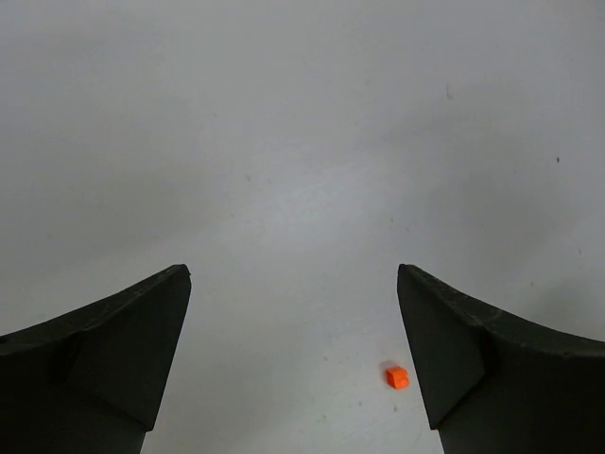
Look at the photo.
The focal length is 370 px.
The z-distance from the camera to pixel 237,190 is 0.339 metres.
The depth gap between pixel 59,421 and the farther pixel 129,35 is 0.266 metres.
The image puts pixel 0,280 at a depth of 0.293 metres.
